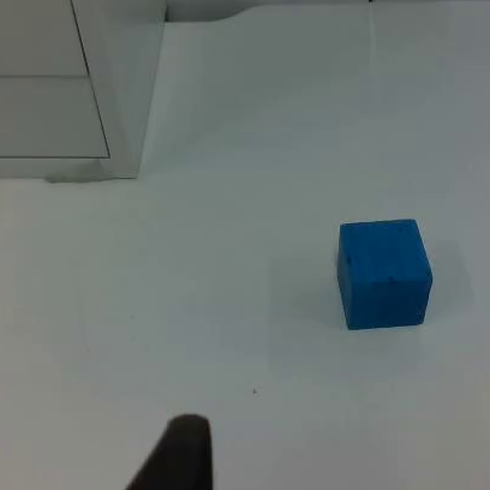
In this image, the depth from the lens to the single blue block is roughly 44cm.
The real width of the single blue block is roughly 6cm.
